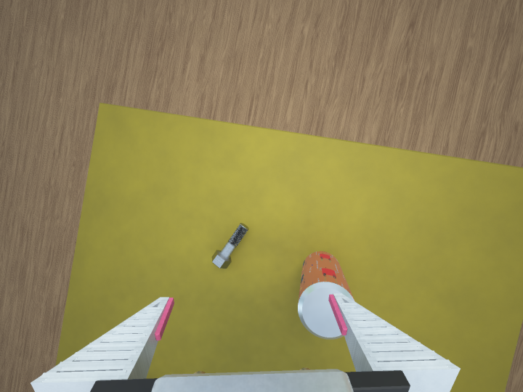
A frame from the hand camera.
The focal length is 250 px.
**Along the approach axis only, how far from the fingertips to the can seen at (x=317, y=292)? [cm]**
7.1 cm

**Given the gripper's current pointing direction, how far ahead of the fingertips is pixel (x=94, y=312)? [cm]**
23.2 cm

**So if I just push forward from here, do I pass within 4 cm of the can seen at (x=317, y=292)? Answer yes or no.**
no

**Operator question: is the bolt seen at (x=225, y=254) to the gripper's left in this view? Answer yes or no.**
yes

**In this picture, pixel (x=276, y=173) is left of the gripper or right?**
right

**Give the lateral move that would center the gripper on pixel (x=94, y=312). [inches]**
10.9 in left

